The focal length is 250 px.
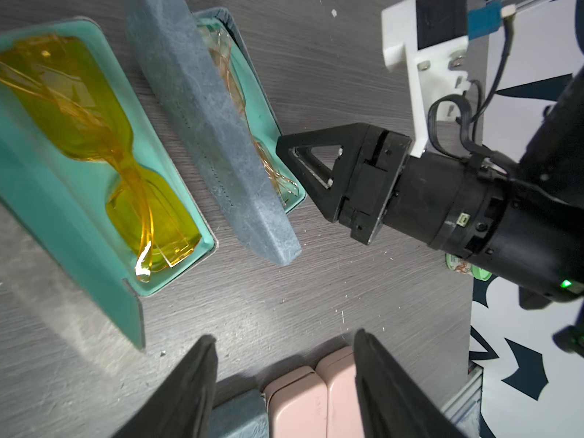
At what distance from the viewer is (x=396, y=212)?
0.161 metres

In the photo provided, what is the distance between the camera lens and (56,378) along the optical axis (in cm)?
16.1

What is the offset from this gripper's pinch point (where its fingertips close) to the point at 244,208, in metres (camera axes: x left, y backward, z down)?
(0.026, -0.060, -0.055)

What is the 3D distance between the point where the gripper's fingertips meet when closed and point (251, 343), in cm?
16.8

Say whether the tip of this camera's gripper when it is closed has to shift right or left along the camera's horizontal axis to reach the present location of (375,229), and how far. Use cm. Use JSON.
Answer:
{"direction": "right", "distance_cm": 5.8}

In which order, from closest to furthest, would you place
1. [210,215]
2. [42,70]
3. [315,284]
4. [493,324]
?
[42,70] < [210,215] < [315,284] < [493,324]

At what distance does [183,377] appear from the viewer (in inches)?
2.87

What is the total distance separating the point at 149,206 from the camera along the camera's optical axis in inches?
6.41

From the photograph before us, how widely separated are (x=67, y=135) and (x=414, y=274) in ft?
1.459

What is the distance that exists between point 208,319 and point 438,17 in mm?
260

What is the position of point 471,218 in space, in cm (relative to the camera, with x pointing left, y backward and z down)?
(-10.1, -14.5, -0.1)

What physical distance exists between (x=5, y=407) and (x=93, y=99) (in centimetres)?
18.9

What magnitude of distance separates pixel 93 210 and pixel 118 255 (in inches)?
1.22

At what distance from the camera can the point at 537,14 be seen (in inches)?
18.25

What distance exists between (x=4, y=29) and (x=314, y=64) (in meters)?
0.233

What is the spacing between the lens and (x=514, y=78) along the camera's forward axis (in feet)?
1.628

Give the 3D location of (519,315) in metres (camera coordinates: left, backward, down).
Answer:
(-0.470, -0.537, 0.188)

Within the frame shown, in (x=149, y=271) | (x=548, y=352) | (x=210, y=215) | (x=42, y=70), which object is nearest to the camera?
(x=42, y=70)

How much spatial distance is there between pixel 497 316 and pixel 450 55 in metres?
0.623

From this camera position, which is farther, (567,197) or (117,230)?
(117,230)

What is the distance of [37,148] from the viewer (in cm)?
12.7

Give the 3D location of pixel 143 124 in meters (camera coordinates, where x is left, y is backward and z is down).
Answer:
(0.101, -0.160, -0.060)

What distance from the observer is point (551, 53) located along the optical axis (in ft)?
1.496

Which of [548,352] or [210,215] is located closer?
[210,215]

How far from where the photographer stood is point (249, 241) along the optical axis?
19.4 cm

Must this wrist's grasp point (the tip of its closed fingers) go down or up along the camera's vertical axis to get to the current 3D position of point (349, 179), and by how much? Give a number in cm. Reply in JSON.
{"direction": "up", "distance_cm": 7.3}

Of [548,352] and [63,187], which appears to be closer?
[63,187]
